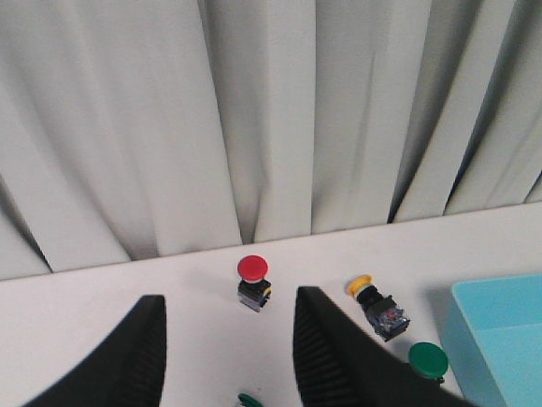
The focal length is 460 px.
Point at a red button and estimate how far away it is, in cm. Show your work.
Position in the image: (252, 268)
Edges: (237, 268), (267, 268)
Span in the image = 267 - 237 = 30 px
Physical span ≈ 3.7 cm
Distance from the camera = focal length × physical span / span in the image = 460 × 3.7 / 30 = 56.7 cm
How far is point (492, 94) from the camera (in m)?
0.56
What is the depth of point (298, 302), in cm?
11.9
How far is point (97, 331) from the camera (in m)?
0.61
